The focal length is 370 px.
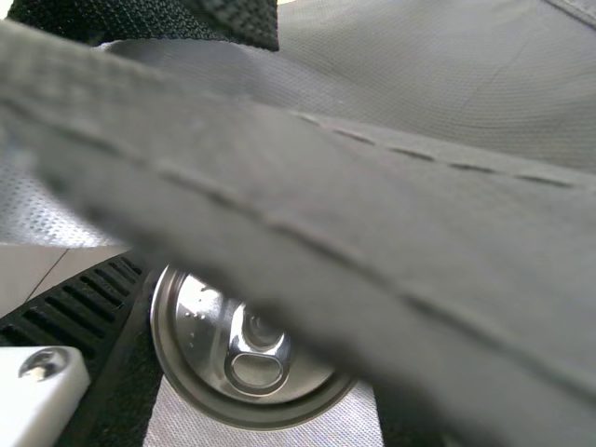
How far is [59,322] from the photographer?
0.08 m
